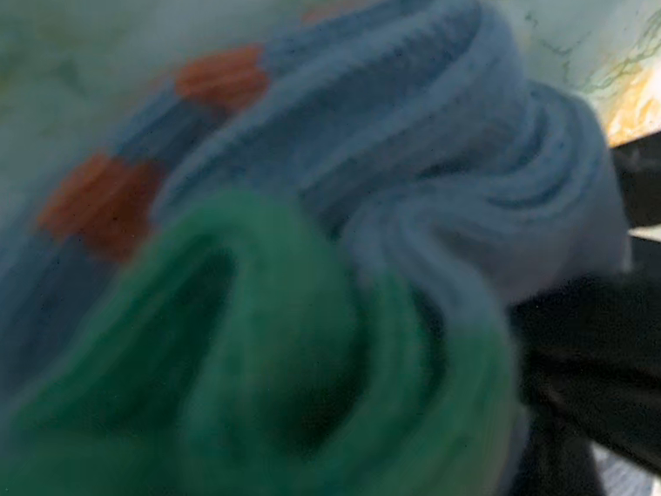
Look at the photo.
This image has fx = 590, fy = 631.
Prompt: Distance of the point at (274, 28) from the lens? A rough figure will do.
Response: 9 cm or so.

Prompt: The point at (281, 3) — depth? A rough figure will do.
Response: 8 cm or so.

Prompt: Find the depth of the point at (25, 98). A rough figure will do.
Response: Maybe 8 cm.

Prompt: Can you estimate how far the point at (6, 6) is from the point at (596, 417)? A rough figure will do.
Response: Straight line: 8 cm.

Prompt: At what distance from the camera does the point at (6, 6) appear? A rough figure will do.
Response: The depth is 8 cm.

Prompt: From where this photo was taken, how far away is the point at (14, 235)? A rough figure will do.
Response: Roughly 8 cm from the viewpoint.

